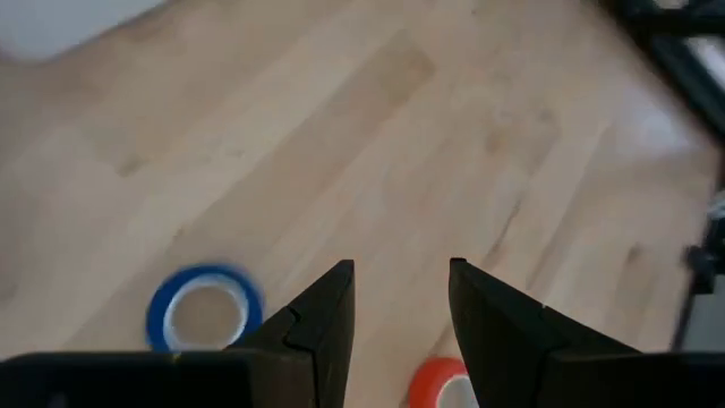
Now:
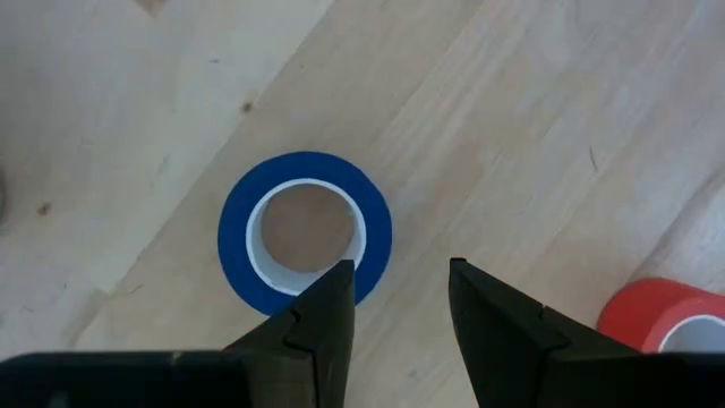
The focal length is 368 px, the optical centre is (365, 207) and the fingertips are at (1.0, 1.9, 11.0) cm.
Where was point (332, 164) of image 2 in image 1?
[234, 269]
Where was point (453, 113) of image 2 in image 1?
[314, 242]
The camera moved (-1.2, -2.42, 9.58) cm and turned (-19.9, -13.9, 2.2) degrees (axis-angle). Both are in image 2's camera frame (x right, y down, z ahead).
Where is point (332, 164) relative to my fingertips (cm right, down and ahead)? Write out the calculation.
Match in image 1: (234, 269)
Lens distortion: small
Corrected for the turn = (234, 269) rotated by (19.9, 13.9, -2.2) degrees = (329, 142)
Parallax in y = 142 - 164 = -22 px
Pixels from centre = 142 - 207 = -65 px
Depth = (focal length * move down - pixels from centre * move ahead) / parallax = (368 * (-2.42) - (-65) * 9.58) / (-22) = (-890.56 - (-622.7)) / (-22) = -267.86 / (-22) = 12.2 cm
Right of the camera = (x - centre x) * depth / focal length = (332 - 365) * 12.2 / 368 = -1.1 cm
Down from the camera = (y - centre y) * depth / focal length = (164 - 207) * 12.2 / 368 = -1.4 cm
Offset = (right, down, depth) - fingertips = (-1.1, -1.4, 12.2) - (1.0, 1.9, 11.0) = (-2.1, -3.3, 1.2) cm
Would the fingertips close on that exact spot? no
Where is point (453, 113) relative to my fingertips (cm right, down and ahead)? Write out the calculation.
Match in image 1: (314, 242)
Lens distortion: small
Corrected for the turn = (314, 242) rotated by (19.9, 13.9, -2.2) degrees = (403, 112)
Parallax in x = 403 - 453 = -50 px
Pixels from centre = 403 - 365 = 38 px
Depth = (focal length * move right - pixels from centre * move ahead) / parallax = (368 * (-1.2) - 38 * 9.58) / (-50) = (-441.6 - 364.04) / (-50) = -805.64 / (-50) = 16.1 cm
Right of the camera = (x - centre x) * depth / focal length = (453 - 365) * 16.1 / 368 = 3.9 cm
Down from the camera = (y - centre y) * depth / focal length = (113 - 207) * 16.1 / 368 = -4.1 cm
Offset = (right, down, depth) - fingertips = (3.9, -4.1, 16.1) - (1.0, 1.9, 11.0) = (2.9, -6.0, 5.1) cm
Would the fingertips close on that exact spot? no
